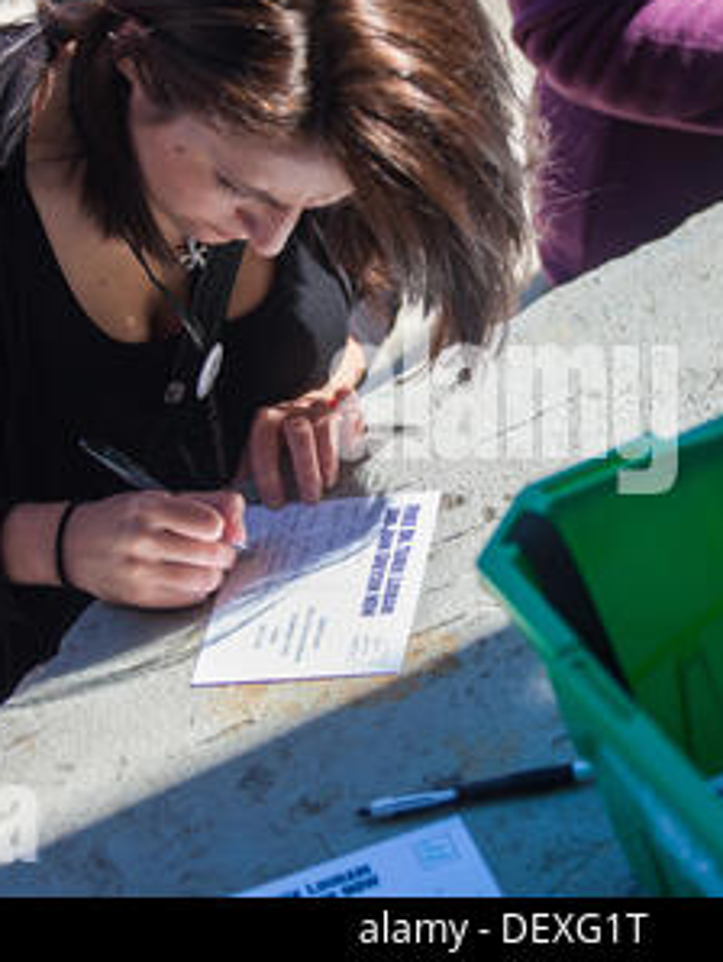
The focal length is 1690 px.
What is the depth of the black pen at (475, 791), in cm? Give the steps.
Edges: (357, 812), (591, 772)
True span across the line of sight ≈ 18.4 cm
Span in pixels = √((591 − 357)² + (812 − 772)²) = 237 px
Depth = focal length × true span ÷ span in pixels = 1690 × 18.4 ÷ 237 = 131.2 cm
